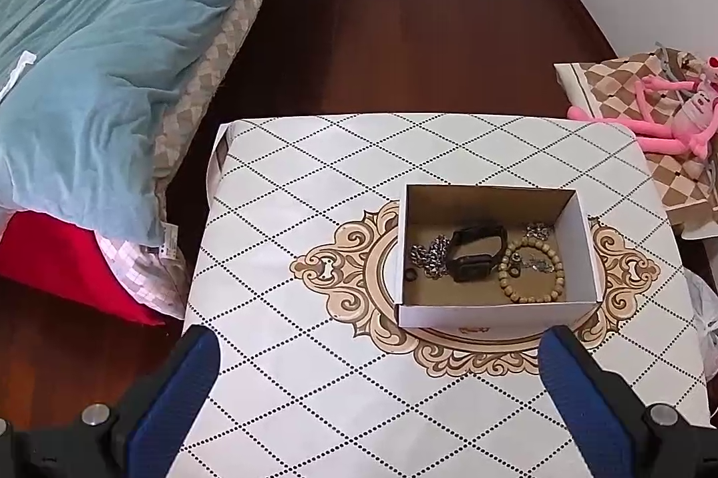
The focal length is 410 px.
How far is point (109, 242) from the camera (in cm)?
46.8
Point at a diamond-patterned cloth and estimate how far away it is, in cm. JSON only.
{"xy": [337, 473], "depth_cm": 31.1}
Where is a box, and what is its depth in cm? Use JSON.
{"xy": [452, 213], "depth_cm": 41.9}
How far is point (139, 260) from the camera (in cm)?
49.0
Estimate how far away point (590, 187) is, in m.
0.459
